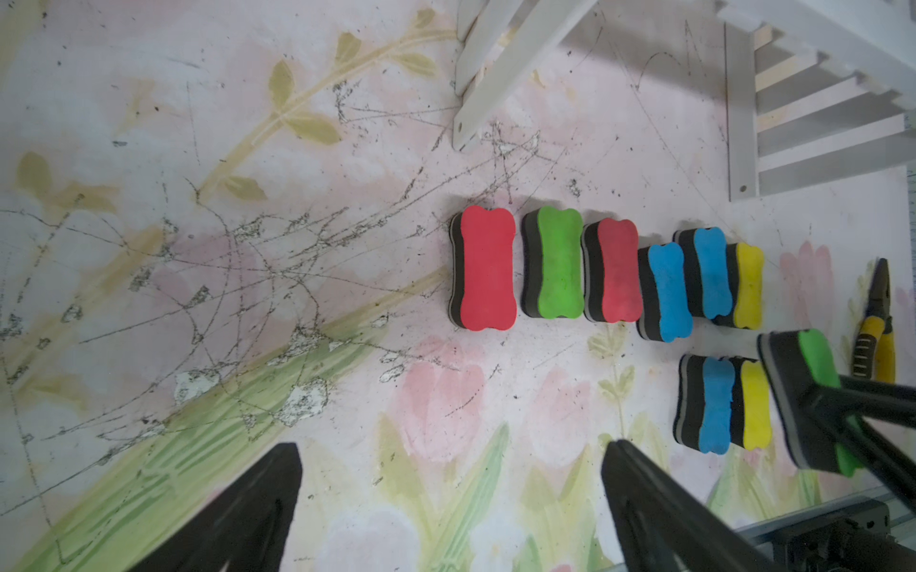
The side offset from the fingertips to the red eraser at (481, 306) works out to 18 mm right.
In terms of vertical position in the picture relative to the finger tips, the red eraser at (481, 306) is further up.
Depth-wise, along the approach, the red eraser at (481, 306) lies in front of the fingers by 104 mm.
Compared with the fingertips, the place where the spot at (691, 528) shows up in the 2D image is lower.
